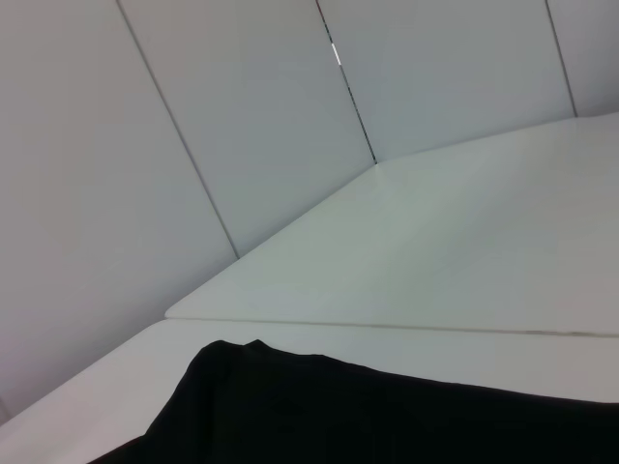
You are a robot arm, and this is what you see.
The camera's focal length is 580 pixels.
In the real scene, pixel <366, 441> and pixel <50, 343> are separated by 53.8 cm, point to point.
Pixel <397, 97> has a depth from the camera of 108.3 cm.
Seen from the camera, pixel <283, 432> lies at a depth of 42.9 cm.
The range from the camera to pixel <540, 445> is 32.4 cm.
